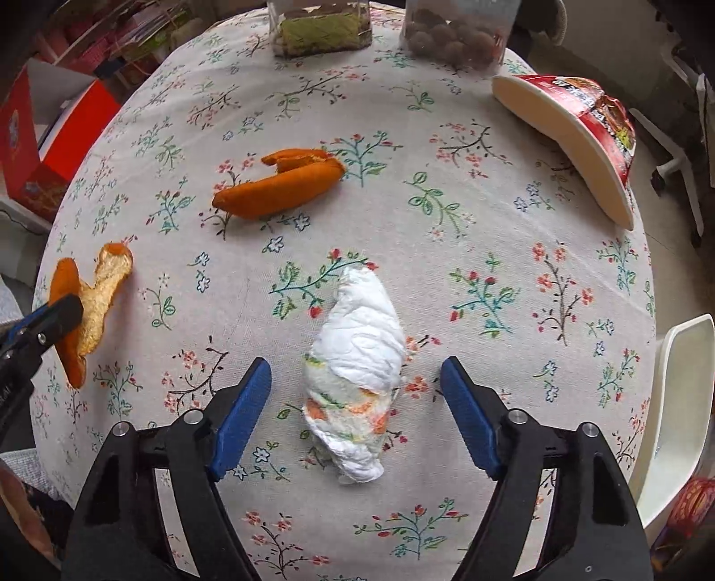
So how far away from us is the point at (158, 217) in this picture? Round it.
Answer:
6 in.
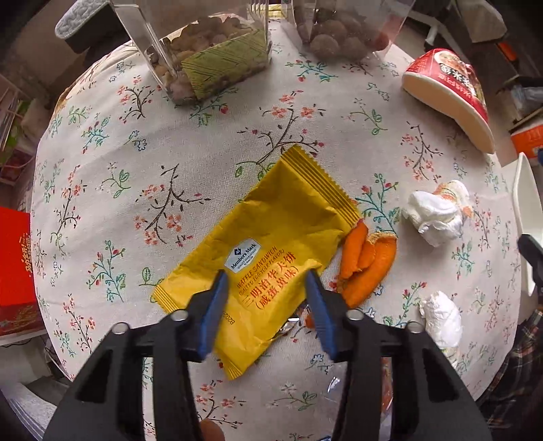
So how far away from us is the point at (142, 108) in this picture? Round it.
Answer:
5 in.
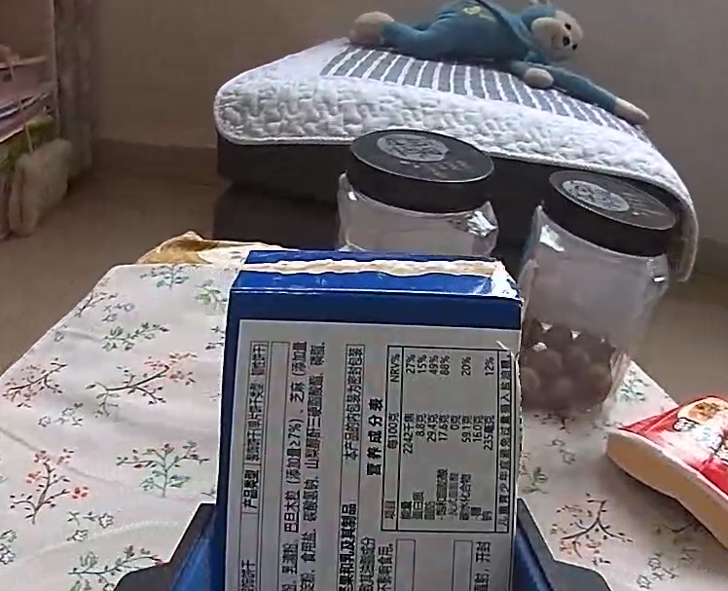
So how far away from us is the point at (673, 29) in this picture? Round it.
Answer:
41 in.
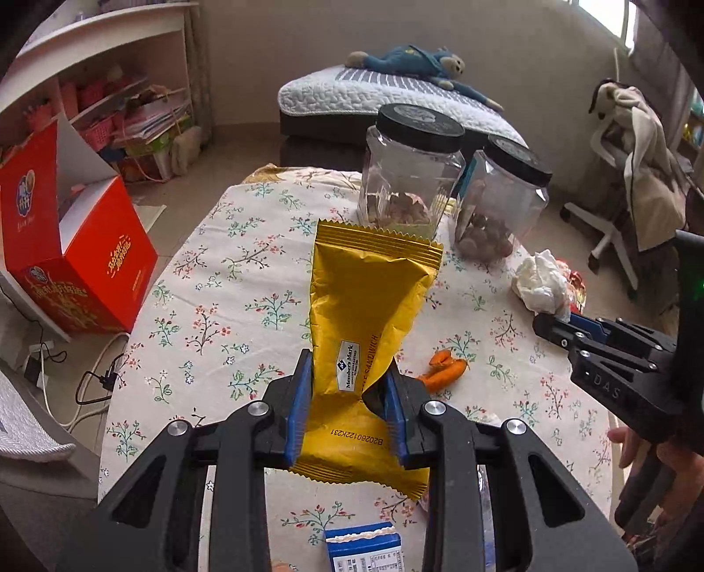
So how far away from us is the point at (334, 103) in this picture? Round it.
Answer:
18 in.
